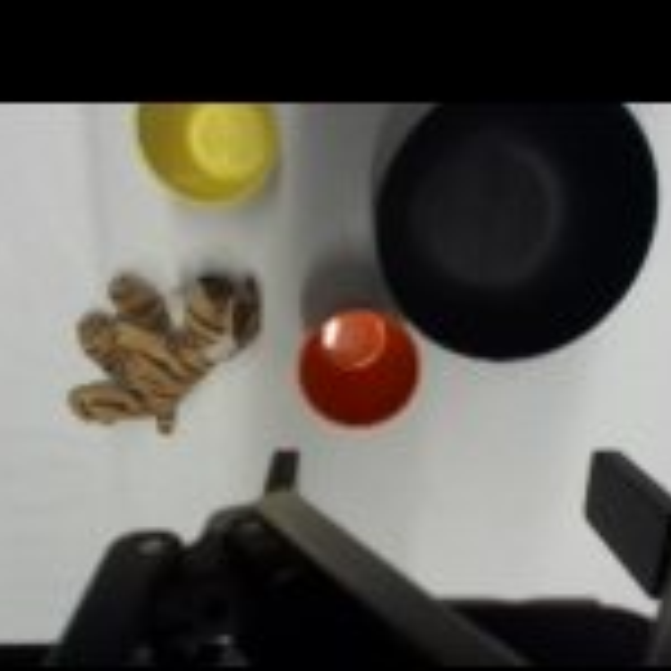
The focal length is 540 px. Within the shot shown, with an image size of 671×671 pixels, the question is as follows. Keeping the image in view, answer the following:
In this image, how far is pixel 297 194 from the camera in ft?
1.30

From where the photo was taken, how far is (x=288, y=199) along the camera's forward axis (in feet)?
1.30

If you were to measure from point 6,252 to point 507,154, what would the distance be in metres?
0.36

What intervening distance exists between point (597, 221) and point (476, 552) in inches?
11.69

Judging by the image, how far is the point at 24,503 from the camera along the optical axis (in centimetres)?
45.1

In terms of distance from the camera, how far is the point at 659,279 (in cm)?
42.0

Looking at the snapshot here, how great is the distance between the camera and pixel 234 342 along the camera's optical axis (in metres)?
0.36

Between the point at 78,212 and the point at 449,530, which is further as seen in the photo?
the point at 449,530

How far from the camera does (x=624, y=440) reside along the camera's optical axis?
0.45 meters

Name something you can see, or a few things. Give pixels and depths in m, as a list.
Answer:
- orange cup (360, 369): 0.424 m
- tiger (163, 346): 0.356 m
- yellow-green cup (208, 145): 0.385 m
- black bowl (512, 225): 0.405 m

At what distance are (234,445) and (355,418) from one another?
0.13m

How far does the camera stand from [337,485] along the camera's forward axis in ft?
1.49

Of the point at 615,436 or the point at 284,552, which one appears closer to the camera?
the point at 284,552

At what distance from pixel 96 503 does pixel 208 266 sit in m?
0.23

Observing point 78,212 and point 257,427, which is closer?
point 78,212

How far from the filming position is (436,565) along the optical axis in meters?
0.48

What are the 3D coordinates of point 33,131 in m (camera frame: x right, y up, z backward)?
(-0.204, 0.136, -0.382)

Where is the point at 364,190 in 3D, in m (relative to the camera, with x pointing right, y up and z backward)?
(0.021, 0.103, -0.398)
